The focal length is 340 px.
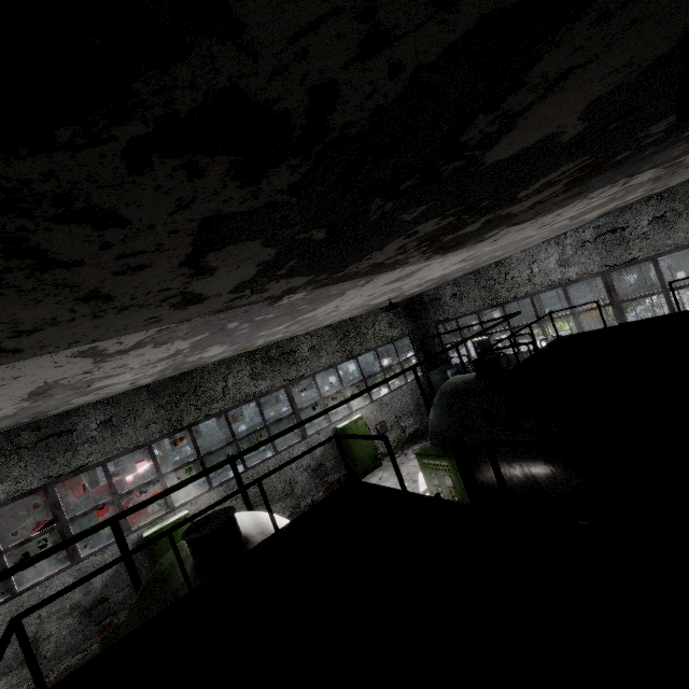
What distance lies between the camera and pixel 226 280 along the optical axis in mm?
3191

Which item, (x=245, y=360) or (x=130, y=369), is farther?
(x=245, y=360)

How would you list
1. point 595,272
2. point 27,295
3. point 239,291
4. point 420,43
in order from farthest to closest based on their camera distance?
point 595,272 > point 239,291 > point 27,295 > point 420,43

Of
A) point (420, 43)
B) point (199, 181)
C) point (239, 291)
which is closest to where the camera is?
point (420, 43)

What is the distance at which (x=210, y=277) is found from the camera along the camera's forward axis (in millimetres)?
2928

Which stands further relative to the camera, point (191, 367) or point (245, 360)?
point (245, 360)

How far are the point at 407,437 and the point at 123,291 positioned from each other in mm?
16681

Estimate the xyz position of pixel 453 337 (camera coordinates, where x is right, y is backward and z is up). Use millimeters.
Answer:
(17326, -54625, 1110)

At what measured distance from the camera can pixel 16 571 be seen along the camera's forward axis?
16.6 feet

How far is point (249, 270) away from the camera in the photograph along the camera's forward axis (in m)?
3.15

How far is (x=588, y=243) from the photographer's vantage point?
12539mm

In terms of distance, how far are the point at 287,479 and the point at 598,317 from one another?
26165mm

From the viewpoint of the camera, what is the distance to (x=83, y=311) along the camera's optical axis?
8.64ft

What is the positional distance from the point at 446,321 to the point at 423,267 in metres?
11.2

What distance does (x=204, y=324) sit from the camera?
4914 millimetres

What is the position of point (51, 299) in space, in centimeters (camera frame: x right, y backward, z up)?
(-188, -221, 29)

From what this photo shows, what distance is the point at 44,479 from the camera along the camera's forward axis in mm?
9859

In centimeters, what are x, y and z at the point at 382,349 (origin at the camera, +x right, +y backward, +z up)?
(801, -7219, -102)

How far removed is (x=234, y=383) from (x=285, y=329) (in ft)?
13.7

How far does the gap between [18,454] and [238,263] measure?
1136 cm

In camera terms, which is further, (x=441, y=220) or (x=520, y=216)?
(x=520, y=216)

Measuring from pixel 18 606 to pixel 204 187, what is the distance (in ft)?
43.9

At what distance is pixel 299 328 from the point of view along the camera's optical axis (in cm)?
1223
